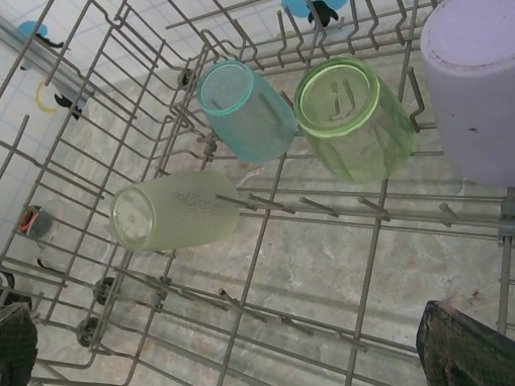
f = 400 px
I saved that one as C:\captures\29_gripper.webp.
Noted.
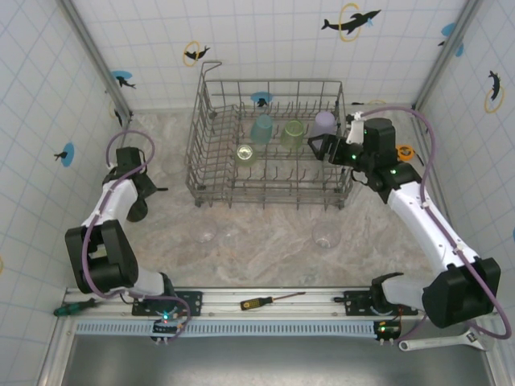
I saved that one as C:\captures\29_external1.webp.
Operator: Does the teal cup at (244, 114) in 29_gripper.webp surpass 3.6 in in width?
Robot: No
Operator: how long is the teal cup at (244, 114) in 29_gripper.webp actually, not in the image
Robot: 4 in
